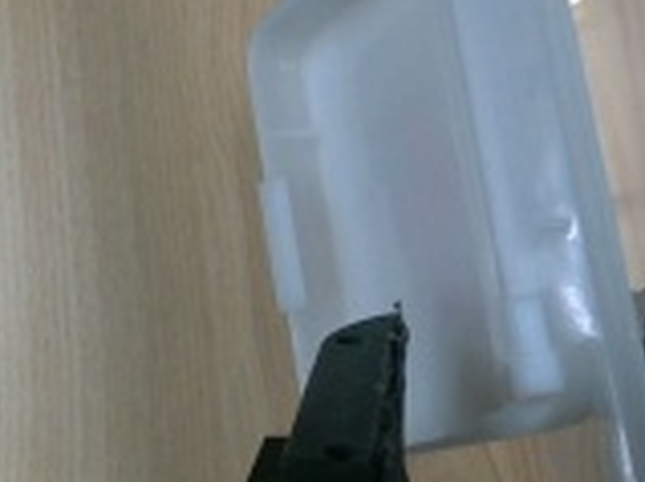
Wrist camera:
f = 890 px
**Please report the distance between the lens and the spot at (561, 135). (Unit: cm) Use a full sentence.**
The spot at (561, 135) is at a depth of 7.9 centimetres.

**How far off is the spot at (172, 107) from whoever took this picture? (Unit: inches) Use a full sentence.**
In this image, the depth of the spot at (172, 107) is roughly 7.9 inches.

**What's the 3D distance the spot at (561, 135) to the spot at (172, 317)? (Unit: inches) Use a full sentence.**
In the real scene, the spot at (561, 135) and the spot at (172, 317) are separated by 4.9 inches, point to point.

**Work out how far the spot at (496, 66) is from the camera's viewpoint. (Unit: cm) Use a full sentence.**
From the lens, the spot at (496, 66) is about 8.2 centimetres away.

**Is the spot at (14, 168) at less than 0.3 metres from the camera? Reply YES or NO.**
YES

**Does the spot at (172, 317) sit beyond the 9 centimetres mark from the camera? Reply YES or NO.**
YES

